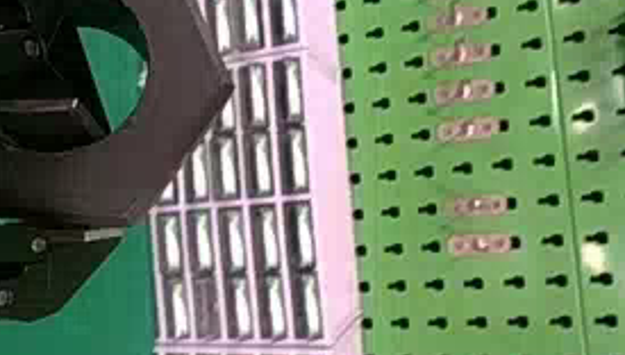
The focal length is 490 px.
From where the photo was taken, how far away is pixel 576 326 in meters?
0.584

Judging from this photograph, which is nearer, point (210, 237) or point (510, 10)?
point (210, 237)

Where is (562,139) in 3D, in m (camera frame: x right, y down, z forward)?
(0.308, -0.046, 0.596)

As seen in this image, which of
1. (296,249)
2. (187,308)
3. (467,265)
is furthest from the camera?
(467,265)

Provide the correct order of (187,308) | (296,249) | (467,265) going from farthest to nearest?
(467,265), (187,308), (296,249)

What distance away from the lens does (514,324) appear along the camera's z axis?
0.619 meters

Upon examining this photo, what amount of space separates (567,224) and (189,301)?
464 millimetres

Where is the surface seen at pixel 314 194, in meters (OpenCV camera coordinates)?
(0.003, 0.019, 0.542)

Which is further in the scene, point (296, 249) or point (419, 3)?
point (419, 3)

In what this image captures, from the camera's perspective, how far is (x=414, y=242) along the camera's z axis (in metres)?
0.651

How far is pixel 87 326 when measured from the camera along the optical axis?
19.77 inches

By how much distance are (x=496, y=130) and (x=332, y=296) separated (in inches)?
11.56

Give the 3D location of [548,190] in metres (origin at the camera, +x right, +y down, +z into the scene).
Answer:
(0.292, 0.016, 0.599)

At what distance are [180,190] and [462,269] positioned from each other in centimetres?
36.8

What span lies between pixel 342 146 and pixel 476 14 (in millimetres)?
245

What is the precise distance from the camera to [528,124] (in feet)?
1.999

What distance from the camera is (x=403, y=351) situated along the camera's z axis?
64.9 centimetres

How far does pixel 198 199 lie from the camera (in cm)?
58.3

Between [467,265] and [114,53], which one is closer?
[114,53]

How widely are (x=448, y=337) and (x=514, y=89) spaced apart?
0.329 meters

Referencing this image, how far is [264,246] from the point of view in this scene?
1.833ft

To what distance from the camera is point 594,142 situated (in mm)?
585

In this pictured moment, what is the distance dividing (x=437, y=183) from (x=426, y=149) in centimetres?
4.8
